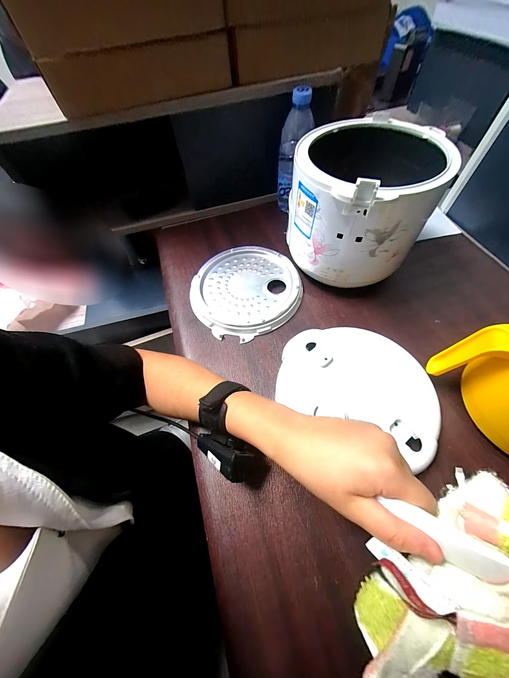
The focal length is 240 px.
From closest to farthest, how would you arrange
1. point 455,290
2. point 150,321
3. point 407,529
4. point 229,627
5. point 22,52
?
point 407,529
point 229,627
point 455,290
point 150,321
point 22,52

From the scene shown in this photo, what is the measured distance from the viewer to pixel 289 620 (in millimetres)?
234

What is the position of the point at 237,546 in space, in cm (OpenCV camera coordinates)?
(-1.9, 22.5, 26.3)

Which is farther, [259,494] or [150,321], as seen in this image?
[150,321]

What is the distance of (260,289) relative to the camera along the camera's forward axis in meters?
0.43

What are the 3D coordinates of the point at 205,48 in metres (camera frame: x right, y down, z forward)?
(-0.077, -0.458, 0.383)

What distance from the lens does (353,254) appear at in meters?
0.35

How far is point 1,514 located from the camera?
0.14 metres

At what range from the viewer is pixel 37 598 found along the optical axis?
136 millimetres

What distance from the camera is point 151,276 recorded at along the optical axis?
0.67m

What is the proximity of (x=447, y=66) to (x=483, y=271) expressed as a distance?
0.65m

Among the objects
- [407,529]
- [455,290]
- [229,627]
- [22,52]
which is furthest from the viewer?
[22,52]

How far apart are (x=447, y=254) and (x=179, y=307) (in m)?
0.53

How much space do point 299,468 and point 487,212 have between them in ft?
2.09

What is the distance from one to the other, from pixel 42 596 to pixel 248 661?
21.3 centimetres

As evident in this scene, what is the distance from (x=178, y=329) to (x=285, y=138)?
0.40 metres

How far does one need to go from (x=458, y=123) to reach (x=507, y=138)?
0.39 metres

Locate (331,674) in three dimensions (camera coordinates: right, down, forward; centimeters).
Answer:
(6.7, 29.2, 21.2)

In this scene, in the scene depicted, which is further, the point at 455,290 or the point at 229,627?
the point at 455,290

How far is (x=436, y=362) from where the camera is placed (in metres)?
0.33

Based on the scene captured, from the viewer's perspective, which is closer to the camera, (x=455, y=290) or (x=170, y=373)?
(x=170, y=373)

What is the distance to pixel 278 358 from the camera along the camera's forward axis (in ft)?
1.23

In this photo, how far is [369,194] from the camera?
0.28 meters
